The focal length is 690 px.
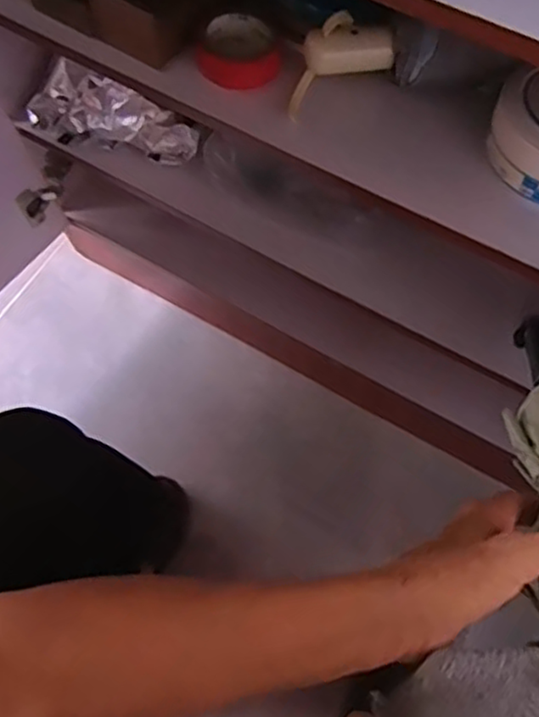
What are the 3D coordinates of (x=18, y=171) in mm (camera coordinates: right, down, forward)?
(-269, -203, 751)

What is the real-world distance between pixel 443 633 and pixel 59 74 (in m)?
0.604

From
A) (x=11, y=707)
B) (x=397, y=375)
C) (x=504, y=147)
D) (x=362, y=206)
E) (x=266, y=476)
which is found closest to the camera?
(x=11, y=707)

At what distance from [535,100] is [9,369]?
0.694 m

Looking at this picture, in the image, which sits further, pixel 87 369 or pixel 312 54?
pixel 87 369

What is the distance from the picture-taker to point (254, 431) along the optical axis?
0.862 meters

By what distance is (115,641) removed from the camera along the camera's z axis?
0.308 meters

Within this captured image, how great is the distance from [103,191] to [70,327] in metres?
0.181

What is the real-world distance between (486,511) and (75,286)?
0.707 metres

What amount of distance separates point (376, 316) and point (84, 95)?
1.186 ft

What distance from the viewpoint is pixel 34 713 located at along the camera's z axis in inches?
11.95

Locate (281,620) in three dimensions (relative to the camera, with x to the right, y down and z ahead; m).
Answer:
(0.006, 0.118, 0.319)

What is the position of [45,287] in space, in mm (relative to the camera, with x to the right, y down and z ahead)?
(-294, -96, 931)

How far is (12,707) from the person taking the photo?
0.298 m

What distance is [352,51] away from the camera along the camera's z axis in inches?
18.75

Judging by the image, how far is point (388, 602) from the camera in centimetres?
31.9

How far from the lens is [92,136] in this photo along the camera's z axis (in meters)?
0.678

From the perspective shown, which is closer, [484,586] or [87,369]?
[484,586]

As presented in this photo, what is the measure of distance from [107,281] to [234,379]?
0.716 ft

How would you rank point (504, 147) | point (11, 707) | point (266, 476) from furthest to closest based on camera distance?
1. point (266, 476)
2. point (504, 147)
3. point (11, 707)

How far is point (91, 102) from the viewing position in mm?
666

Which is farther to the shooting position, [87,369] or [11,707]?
[87,369]

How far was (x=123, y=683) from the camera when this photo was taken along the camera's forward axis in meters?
0.313
